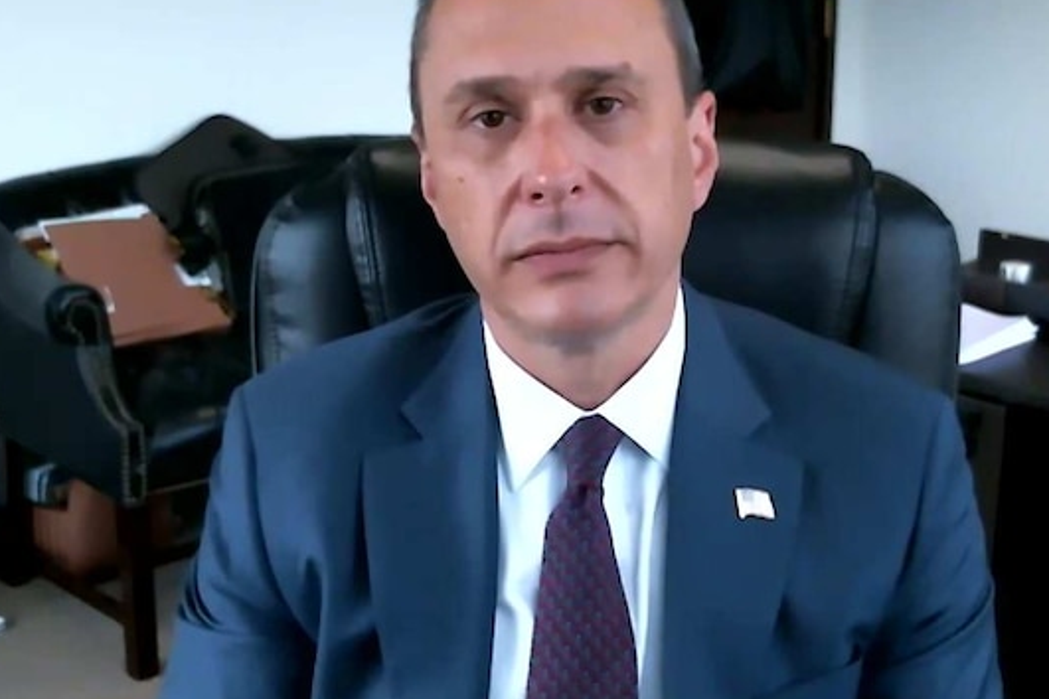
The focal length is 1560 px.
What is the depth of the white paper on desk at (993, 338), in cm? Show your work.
Opposite edges: (960, 333), (1036, 333)
Actual span ≈ 11.1 cm
Span in the image = 1036 − 960 = 76 px
Distance = focal length × actual span / span in the image = 1560 × 11.1 / 76 = 227.8 cm
